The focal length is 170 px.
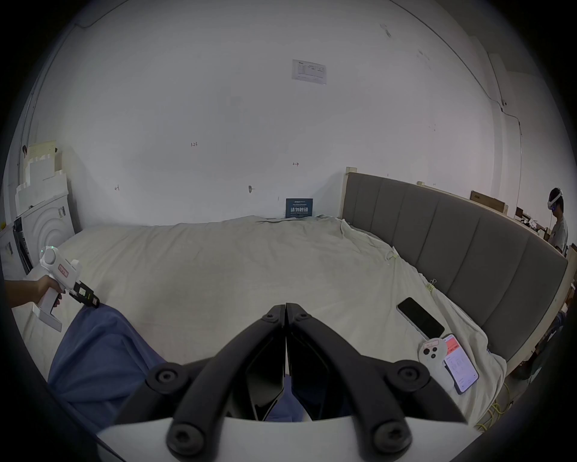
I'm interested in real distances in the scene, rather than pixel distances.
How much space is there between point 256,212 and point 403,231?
0.820 metres

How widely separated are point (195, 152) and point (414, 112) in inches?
68.61

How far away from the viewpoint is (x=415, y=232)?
1.639 feet

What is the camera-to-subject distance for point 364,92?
863 mm

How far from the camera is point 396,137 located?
104.1cm

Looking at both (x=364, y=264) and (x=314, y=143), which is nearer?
(x=364, y=264)

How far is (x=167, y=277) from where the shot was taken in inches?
17.40

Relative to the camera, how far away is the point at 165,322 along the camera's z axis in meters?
0.298

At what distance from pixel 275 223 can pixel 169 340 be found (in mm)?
770

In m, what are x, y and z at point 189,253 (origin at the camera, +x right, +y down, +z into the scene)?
(-0.386, 0.086, 0.589)

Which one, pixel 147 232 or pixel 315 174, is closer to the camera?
pixel 147 232

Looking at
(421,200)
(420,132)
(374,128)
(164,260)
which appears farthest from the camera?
(420,132)

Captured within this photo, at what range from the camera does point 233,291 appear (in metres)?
0.429

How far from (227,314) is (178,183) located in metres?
0.881

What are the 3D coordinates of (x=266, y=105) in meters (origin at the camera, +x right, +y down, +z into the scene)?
(-0.129, -0.735, 0.818)

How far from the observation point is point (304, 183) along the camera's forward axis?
3.455ft

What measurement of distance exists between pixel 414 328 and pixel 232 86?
4.349 feet

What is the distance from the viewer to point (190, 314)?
338mm

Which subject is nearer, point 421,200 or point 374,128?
point 421,200

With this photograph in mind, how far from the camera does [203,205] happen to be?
96.0 cm

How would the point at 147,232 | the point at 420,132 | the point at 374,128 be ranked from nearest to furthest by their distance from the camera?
1. the point at 147,232
2. the point at 374,128
3. the point at 420,132

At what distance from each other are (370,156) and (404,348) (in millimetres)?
1183

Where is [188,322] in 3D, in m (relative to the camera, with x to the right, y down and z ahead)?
(-0.233, 0.211, 0.316)
